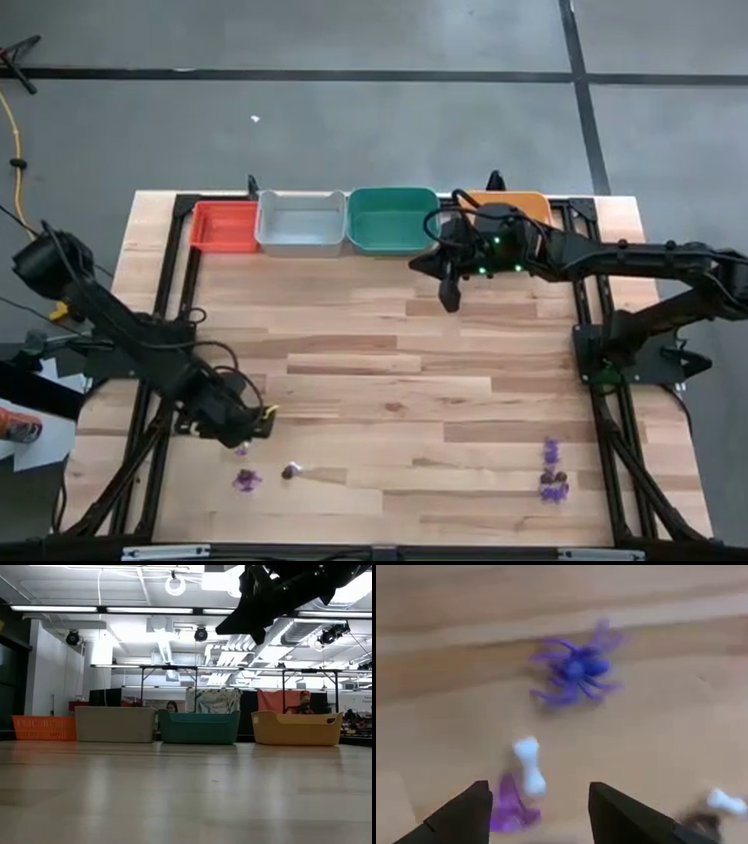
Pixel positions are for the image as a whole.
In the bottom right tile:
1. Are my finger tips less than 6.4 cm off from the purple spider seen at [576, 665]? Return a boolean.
true
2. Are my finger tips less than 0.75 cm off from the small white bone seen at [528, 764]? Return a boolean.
false
